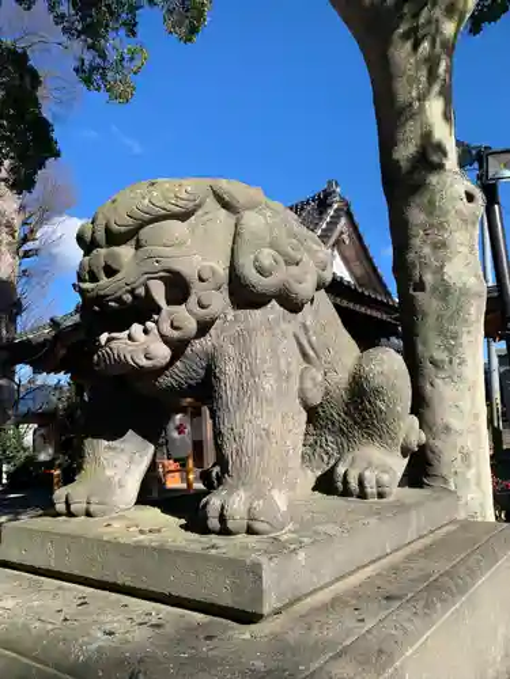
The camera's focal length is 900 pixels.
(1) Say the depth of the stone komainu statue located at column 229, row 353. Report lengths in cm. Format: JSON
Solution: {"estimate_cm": 220}
